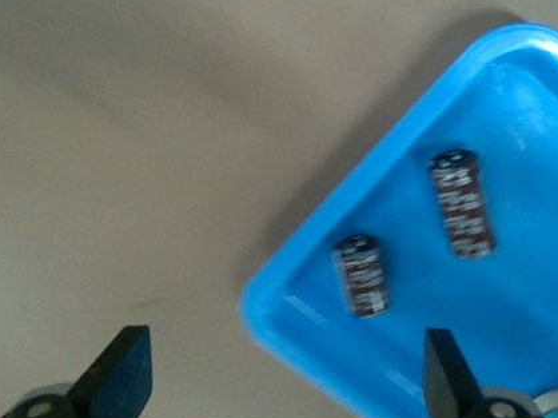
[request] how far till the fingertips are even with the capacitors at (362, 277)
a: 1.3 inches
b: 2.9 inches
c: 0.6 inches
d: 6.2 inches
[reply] d: 6.2 inches
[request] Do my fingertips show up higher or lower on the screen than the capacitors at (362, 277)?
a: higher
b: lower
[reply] b: lower
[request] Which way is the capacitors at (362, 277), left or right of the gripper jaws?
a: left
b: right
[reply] b: right
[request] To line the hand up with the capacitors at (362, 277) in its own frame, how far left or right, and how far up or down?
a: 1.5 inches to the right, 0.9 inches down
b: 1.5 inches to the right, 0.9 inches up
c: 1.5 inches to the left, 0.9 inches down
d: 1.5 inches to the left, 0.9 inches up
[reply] a: 1.5 inches to the right, 0.9 inches down
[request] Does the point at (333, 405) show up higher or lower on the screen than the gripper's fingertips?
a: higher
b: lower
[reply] b: lower
